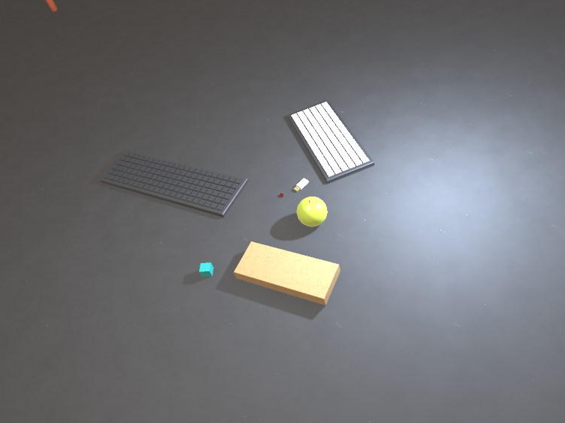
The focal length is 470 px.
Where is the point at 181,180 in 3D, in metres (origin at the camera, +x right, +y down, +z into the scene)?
(-0.274, -0.084, 1.286)

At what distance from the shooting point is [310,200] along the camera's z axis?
3.551 ft

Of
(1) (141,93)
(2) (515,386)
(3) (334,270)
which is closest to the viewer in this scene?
(2) (515,386)

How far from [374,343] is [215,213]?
20.06 inches

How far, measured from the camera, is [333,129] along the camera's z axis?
4.258 feet

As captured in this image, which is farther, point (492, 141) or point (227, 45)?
point (227, 45)

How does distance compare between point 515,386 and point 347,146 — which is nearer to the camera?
point 515,386

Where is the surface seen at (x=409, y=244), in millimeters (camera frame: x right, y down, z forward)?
(275, 72, 1031)

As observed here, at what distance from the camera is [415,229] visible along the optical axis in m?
1.053

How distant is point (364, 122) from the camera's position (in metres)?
1.318

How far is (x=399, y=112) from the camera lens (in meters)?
1.316

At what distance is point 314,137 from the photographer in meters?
1.293

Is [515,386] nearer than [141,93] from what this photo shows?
Yes

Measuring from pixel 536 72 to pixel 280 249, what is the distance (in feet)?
2.879

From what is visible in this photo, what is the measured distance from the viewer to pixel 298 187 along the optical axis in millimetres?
1197

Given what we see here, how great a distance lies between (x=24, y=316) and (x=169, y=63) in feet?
3.388

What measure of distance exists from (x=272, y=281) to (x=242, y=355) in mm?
163

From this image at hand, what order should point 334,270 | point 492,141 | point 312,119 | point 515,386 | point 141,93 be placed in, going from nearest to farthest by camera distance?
1. point 515,386
2. point 334,270
3. point 492,141
4. point 312,119
5. point 141,93

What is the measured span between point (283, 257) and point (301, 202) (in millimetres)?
137

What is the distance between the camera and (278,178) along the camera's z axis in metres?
1.241

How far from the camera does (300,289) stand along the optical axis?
3.216ft

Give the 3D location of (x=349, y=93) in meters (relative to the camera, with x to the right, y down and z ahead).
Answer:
(0.200, -0.350, 1.413)

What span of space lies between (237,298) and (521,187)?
2.235ft
